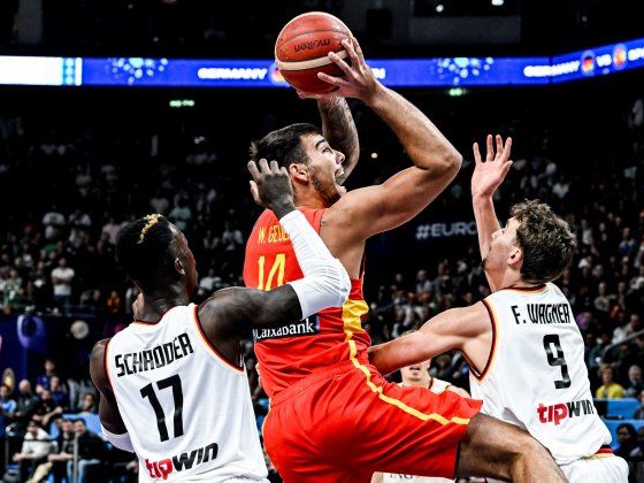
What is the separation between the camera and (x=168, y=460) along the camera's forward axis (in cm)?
418

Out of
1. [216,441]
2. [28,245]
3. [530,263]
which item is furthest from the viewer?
[28,245]

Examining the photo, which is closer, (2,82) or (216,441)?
(216,441)

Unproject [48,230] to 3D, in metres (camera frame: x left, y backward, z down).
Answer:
(6.00, -23.80, -0.24)

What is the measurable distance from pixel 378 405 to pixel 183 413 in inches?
35.5

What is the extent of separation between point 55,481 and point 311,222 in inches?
373

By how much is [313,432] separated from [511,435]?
83 centimetres

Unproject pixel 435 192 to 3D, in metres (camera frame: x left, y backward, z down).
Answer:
(-0.51, -4.86, -0.22)

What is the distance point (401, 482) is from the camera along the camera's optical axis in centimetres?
810

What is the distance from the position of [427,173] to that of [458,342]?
799 millimetres

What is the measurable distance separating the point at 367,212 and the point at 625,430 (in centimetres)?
811

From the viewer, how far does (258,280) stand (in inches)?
199

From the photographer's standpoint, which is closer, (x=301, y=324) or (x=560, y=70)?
(x=301, y=324)

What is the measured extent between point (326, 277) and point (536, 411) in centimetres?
135

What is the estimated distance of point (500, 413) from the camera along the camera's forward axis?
16.2 feet

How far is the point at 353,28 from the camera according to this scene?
26.8 meters

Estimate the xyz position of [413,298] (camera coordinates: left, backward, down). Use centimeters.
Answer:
(-165, -1945, 103)

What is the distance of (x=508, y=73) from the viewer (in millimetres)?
25726

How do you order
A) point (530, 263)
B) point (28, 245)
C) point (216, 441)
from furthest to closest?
point (28, 245)
point (530, 263)
point (216, 441)

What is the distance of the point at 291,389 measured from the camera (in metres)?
4.77

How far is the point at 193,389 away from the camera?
13.5ft

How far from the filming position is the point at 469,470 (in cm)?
455

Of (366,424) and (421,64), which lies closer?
(366,424)
